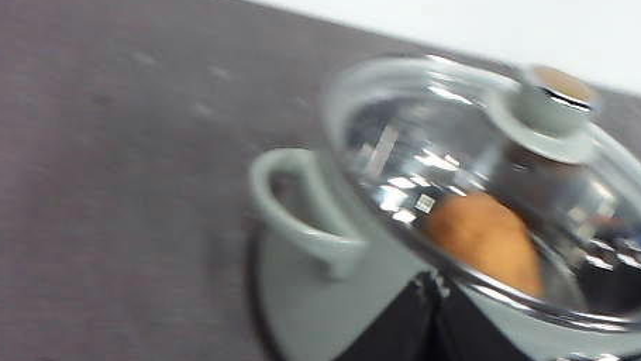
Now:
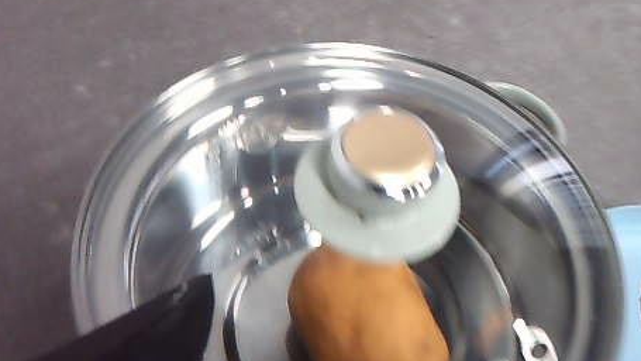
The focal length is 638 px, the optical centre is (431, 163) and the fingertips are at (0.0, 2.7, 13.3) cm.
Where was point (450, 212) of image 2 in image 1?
[587, 151]
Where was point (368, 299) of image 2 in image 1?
[494, 226]
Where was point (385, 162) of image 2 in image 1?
[557, 88]
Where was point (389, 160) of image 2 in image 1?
[562, 88]
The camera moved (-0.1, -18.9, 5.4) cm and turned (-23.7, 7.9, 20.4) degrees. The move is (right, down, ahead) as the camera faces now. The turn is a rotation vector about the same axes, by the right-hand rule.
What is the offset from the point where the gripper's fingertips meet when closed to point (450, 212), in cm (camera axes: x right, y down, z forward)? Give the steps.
In image 1: (587, 151)
Lens distortion: small
With the camera's turn undone = (587, 151) rotated by (23.7, -7.9, -20.4) degrees = (444, -168)
Disparity in y = -168 - 212 = -380 px
Pixels from centre = -168 - 163 = -331 px
Depth = (focal length * move down - pixels from centre * move ahead) / disparity = (638 * (-18.9) - (-331) * 5.4) / (-380) = (-12058.2 - (-1787.4)) / (-380) = -10270.8 / (-380) = 27.0 cm
Right of the camera = (x - centre x) * depth / focal length = (450 - 431) * 27.0 / 638 = 0.8 cm
Down from the camera = (y - centre y) * depth / focal length = (212 - 163) * 27.0 / 638 = 2.1 cm
Offset = (right, down, depth) - fingertips = (0.8, 2.1, 27.0) - (0.0, 2.7, 13.3) = (0.8, -0.6, 13.7) cm
If I closed now, would that point be between the fingertips? no
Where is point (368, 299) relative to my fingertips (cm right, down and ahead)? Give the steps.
In image 1: (494, 226)
Lens distortion: small
With the camera's turn undone = (494, 226) rotated by (23.7, -7.9, -20.4) degrees = (377, -51)
Disparity in y = -51 - 299 = -350 px
Pixels from centre = -51 - 163 = -214 px
Depth = (focal length * move down - pixels from centre * move ahead) / disparity = (638 * (-18.9) - (-214) * 5.4) / (-350) = (-12058.2 - (-1155.6)) / (-350) = -10902.6 / (-350) = 31.2 cm
Right of the camera = (x - centre x) * depth / focal length = (368 - 431) * 31.2 / 638 = -3.1 cm
Down from the camera = (y - centre y) * depth / focal length = (299 - 163) * 31.2 / 638 = 6.7 cm
Offset = (right, down, depth) - fingertips = (-3.1, 6.7, 31.2) - (0.0, 2.7, 13.3) = (-3.1, 4.0, 17.9) cm
If I closed now, would that point be between the fingertips? no
